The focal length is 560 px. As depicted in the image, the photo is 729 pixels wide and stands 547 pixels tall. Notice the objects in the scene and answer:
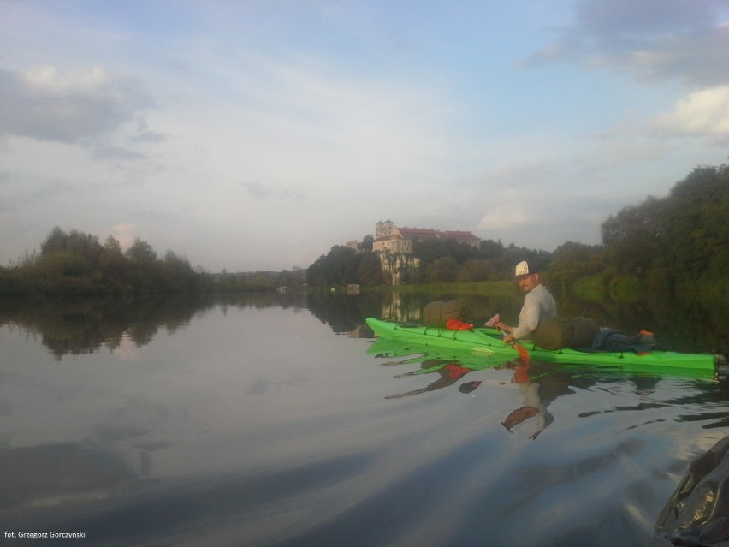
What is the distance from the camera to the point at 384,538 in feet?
10.4

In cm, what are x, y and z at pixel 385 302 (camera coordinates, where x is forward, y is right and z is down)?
(3722, 139, 193)

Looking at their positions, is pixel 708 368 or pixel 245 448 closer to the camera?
pixel 245 448

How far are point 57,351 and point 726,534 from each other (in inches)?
474

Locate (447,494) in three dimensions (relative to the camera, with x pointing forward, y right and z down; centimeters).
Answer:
(376, 55, 148)

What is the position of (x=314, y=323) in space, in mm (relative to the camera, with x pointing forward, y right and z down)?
(19375, -1731, 1716)

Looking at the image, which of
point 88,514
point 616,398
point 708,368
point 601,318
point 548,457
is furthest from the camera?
point 601,318

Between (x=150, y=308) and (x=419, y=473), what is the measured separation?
30.4 m

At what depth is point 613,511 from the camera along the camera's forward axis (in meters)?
3.40

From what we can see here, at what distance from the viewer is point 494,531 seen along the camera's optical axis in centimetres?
321

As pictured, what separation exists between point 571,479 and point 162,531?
8.91 ft

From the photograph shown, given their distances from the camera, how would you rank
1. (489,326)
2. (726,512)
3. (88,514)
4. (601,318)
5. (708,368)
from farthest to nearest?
(601,318) > (489,326) > (708,368) > (88,514) > (726,512)

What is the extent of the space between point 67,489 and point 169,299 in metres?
51.8

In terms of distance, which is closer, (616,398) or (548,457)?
(548,457)

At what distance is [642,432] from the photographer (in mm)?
5016

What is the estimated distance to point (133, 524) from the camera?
339cm

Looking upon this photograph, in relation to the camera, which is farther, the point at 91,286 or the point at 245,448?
the point at 91,286

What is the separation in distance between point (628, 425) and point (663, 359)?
11.5ft

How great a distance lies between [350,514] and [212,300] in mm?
46532

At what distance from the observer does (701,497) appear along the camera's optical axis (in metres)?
2.84

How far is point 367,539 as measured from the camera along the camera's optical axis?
3.14 meters

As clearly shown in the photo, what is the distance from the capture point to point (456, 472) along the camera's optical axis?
4.14 meters

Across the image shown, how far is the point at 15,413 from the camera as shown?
6.23 meters
